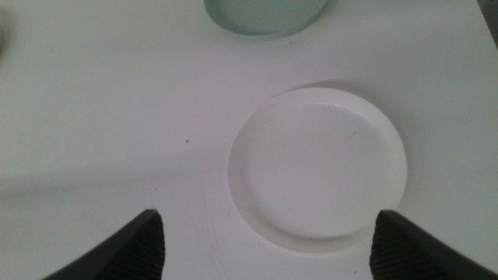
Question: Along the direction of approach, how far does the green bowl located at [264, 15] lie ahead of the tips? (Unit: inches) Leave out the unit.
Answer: 16.8

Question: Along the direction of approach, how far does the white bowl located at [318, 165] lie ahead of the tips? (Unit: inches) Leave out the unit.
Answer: 10.2

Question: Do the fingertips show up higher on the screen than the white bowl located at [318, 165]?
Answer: no

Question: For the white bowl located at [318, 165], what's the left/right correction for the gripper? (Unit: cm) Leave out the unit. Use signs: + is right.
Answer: 7.0

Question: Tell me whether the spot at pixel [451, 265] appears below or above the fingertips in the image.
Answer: below

